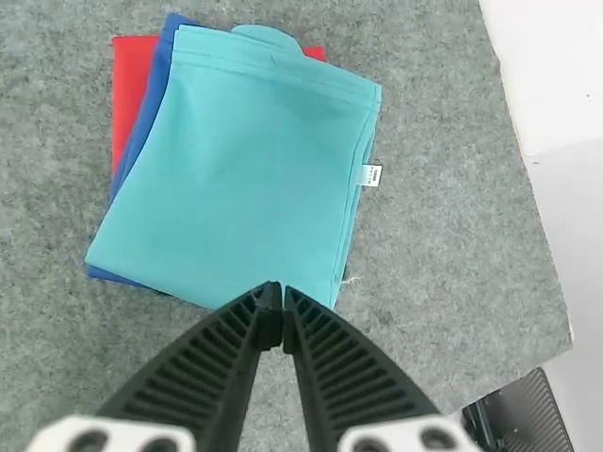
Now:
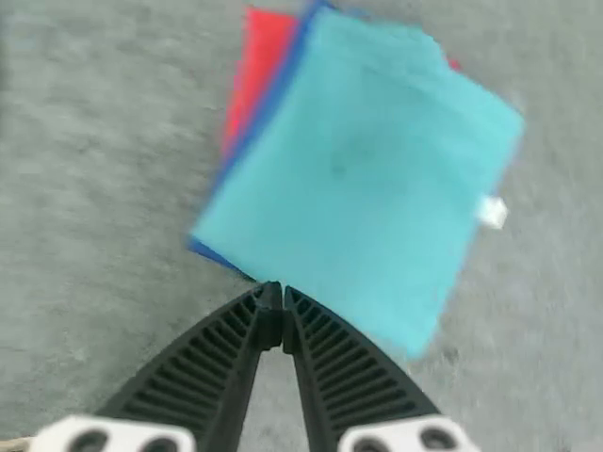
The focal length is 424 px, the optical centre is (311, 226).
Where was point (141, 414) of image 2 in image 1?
on the gripper
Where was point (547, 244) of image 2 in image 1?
[453, 198]
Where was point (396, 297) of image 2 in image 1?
[295, 274]
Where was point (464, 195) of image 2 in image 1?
[340, 166]
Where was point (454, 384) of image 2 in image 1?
[395, 348]
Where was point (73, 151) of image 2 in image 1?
out of view
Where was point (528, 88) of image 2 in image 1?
[400, 59]
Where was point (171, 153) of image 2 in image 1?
[58, 189]
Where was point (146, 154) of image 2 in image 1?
[32, 195]
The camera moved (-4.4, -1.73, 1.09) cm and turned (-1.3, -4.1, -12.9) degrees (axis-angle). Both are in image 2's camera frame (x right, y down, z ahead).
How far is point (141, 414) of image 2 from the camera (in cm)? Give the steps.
Match in image 1: it moves with the camera, so can't triangulate
Depth: about 7.9 cm
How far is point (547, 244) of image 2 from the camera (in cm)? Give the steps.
Match in image 1: (453, 198)
Lens distortion: small
Corrected for the turn = (453, 198) rotated by (1.3, 4.1, 12.9) degrees = (491, 224)
Shift in x = 491 - 547 = -56 px
Pixels from centre = 491 - 311 = 180 px
Depth = (focal length * move right - pixels from centre * move ahead) / shift = (424 * (-4.4) - 180 * 1.09) / (-56) = (-1865.6 - 196.2) / (-56) = -2061.8 / (-56) = 36.8 cm
